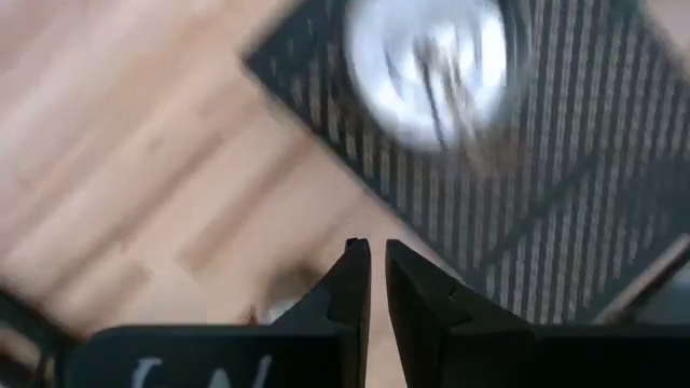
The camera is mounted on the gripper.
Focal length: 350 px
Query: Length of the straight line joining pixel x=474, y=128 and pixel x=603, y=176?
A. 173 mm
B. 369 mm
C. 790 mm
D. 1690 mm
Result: A
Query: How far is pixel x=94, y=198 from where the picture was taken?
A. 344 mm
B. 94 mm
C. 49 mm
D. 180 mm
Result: A
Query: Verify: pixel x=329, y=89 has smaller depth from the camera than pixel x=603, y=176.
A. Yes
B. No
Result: A
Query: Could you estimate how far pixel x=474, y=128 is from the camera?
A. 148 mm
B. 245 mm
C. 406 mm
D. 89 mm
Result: A
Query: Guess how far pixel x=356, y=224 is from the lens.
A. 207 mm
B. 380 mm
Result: B
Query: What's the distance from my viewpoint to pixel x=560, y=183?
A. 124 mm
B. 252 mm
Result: B
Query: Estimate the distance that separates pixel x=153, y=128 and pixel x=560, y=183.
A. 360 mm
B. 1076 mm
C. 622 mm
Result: A
